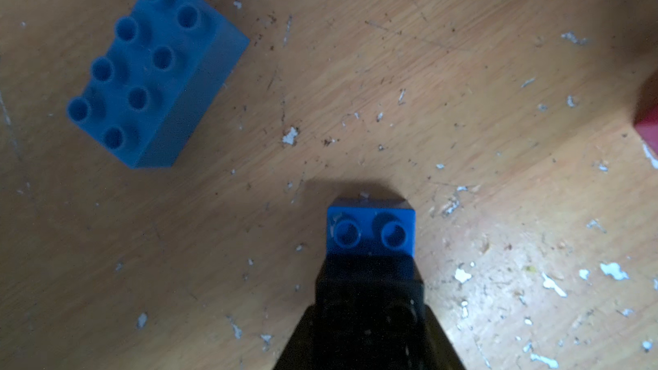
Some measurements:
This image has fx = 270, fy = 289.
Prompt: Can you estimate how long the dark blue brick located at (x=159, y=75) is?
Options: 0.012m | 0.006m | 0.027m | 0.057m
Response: 0.057m

